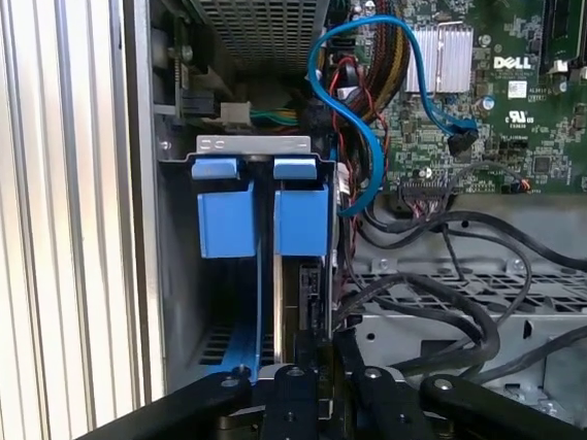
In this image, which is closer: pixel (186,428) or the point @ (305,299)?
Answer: pixel (186,428)
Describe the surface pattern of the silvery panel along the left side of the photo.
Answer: It has long ridges running up and down the photo.
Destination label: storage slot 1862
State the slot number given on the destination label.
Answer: The destination label gives slot 1862.
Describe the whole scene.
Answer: An open metal computer case is seen from above, with a green circuit board at the upper right and blue plastic pieces in a bay near the middle. Black cables and a bright blue cable run through the case, and a ridged silvery panel lies along the left. Dark gripper parts reach in from the bottom edge.
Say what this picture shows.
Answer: The picture shows the inside of an opened computer case, with a green circuit board, cables and blue plastic parts, and a dark gripper at the bottom edge.
